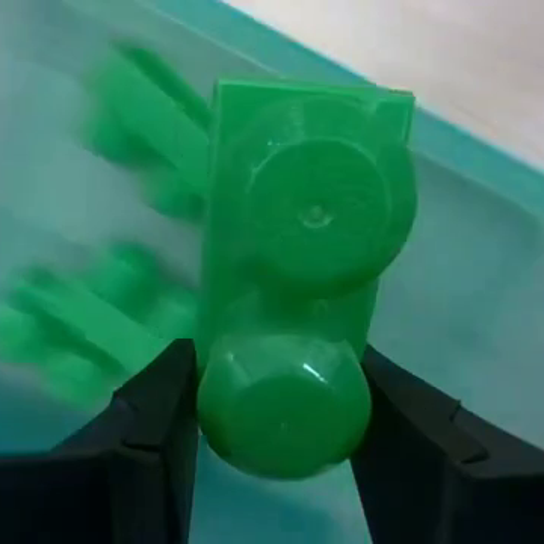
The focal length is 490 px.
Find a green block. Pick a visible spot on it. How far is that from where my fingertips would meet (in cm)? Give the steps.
Where the fingertips would meet: pixel (281, 357), depth ≈ 10.9 cm
Green block: pixel (313, 183), depth ≈ 6.9 cm
Forward = object depth − fingertip depth = 6.9 − 10.9 = -4.0 cm
Right of the fingertips ≈ 0.1 cm
Down from the fingertips ≈ -3.1 cm
Distance = √(forward² + right² + down²) = √((-4.0)² + 0.1² + (-3.1)²) = 5.1 cm
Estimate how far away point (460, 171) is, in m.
0.197
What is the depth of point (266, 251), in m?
0.072
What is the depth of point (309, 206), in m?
0.070
